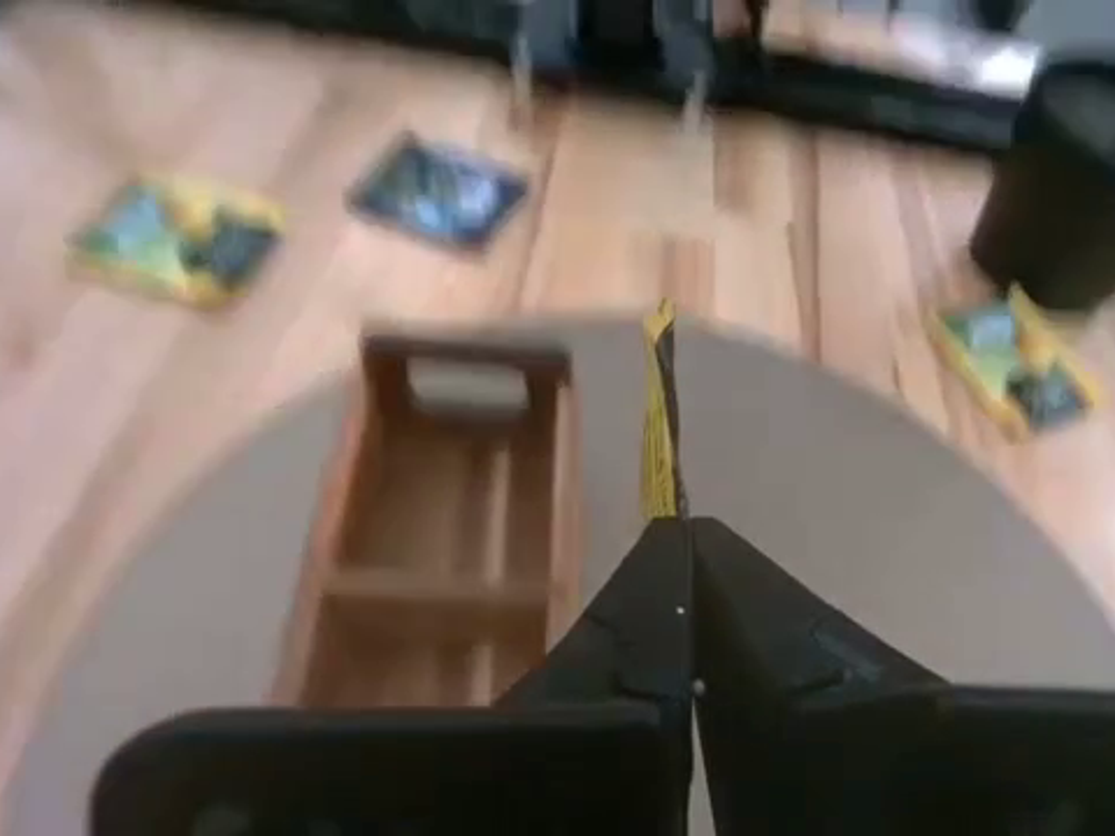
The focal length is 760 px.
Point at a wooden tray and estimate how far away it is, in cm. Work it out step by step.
Pixel: (437, 602)
Endpoints: (320, 520), (575, 537)
Size in the image = √((575 - 320)² + (537 - 520)²) = 256 px
Real size ≈ 7.6 cm
Distance = focal length · real size / size in the image = 760 · 7.6 / 256 = 22.6 cm
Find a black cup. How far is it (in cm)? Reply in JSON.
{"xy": [1092, 207], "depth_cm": 35.3}
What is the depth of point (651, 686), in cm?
6.1
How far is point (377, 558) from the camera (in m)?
0.263
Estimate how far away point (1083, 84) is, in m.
0.385
